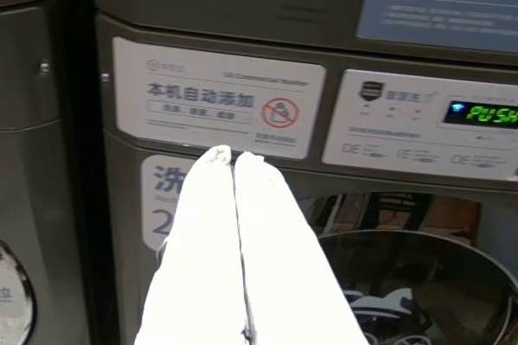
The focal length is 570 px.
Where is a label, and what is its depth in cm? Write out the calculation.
Position in the image: (201, 99)
Opposite edges: (116, 86), (314, 113)
Span in pixels = sqrt((314 - 116)**2 + (113 - 86)**2) = 200 px
True span ~ 19.1 cm
Distance from the camera = focal length * true span / span in pixels = 570 * 19.1 / 200 = 54.4 cm
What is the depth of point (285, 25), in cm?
47.3
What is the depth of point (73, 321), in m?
0.883
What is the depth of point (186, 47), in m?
0.502
